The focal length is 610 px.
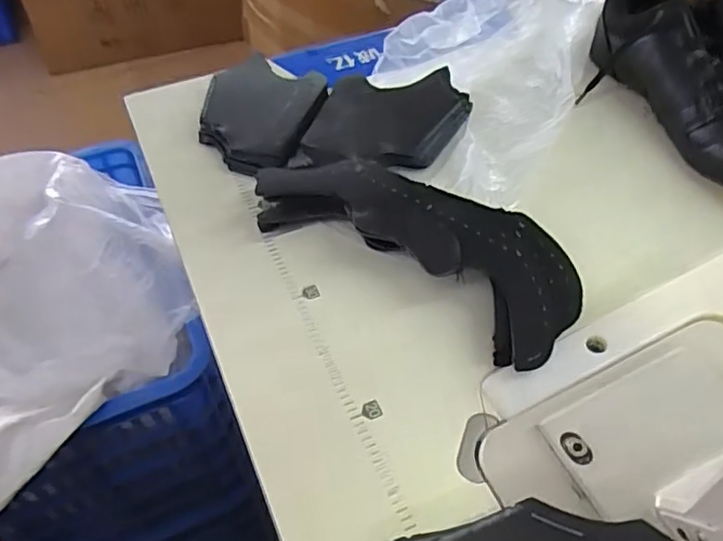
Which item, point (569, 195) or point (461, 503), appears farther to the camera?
point (569, 195)

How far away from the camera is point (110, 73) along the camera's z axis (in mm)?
1916

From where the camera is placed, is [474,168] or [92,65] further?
[92,65]

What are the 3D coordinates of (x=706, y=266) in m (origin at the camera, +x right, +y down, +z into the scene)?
(0.223, -0.002, 0.396)

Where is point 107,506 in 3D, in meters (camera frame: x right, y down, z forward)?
(-0.280, 0.261, 0.675)

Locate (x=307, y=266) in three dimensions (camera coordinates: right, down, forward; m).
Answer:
(-0.038, -0.003, 0.438)

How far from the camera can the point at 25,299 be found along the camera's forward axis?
62.1 centimetres

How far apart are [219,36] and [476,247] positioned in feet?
5.985

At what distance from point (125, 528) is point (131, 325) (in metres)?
0.264

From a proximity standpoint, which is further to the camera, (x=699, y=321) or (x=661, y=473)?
(x=699, y=321)

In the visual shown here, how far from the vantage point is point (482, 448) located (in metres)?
0.346

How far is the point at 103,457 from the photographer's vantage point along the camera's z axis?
61.2 cm

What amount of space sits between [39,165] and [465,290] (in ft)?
1.750

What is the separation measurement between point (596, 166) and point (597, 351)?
0.595 ft

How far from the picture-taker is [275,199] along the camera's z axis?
456 mm

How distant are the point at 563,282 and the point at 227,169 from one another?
27.9 centimetres

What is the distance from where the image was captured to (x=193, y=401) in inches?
24.29

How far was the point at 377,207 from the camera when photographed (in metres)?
0.409

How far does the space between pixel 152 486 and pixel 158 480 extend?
1.1 cm

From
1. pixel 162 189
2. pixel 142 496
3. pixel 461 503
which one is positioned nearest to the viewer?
pixel 461 503

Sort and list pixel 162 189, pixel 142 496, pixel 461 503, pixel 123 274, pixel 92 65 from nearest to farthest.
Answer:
pixel 461 503
pixel 162 189
pixel 123 274
pixel 142 496
pixel 92 65

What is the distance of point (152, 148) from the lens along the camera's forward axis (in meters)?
0.532

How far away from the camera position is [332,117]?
499mm
